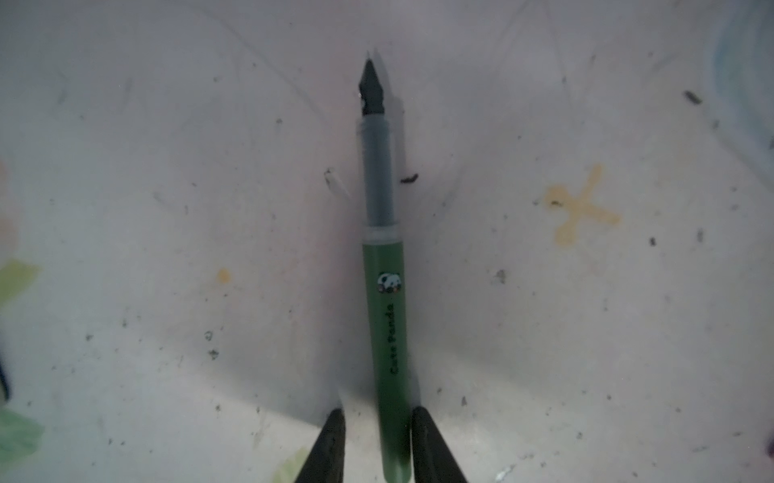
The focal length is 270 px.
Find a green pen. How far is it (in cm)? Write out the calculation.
Location: (383, 244)
Edges: (365, 272), (403, 269)
Size in pixels = √((403 − 365)² + (272 − 269)²) = 38 px
True size ≈ 1.1 cm
Distance = focal length × true size / size in pixels = 270 × 1.1 / 38 = 7.8 cm
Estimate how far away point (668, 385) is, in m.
0.094
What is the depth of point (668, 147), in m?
0.079
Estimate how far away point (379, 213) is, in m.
0.078
